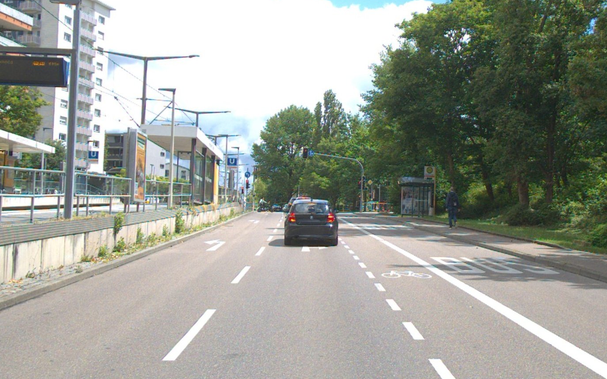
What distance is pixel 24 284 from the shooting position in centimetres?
1150

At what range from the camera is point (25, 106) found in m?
54.4

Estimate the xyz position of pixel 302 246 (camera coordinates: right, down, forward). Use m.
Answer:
(-0.01, 1.70, 22.38)

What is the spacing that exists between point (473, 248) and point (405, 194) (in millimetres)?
32203

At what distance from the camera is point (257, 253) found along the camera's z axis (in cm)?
1956

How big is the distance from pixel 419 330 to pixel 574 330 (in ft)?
6.08

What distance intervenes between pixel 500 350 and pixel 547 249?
13.8 m

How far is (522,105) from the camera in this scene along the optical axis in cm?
3561

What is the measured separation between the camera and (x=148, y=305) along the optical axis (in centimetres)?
1016

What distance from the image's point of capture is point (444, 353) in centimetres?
700

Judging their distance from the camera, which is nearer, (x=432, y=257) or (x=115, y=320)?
(x=115, y=320)

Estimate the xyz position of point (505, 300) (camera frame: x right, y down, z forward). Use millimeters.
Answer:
(3068, 1612, 10665)

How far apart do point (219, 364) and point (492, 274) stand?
8.96m

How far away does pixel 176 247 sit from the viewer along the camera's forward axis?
21.6m

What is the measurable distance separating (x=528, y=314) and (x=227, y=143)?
3650 centimetres

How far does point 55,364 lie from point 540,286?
8648 millimetres

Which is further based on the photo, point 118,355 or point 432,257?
point 432,257

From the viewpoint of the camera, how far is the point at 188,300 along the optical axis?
10.7 m

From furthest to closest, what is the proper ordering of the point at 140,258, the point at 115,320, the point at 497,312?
the point at 140,258 → the point at 497,312 → the point at 115,320

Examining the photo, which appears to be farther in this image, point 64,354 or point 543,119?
point 543,119

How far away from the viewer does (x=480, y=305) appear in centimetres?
1020

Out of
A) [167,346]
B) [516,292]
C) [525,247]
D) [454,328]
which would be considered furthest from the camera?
[525,247]

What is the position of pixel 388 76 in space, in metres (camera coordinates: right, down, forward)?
(6.20, -7.84, 51.79)
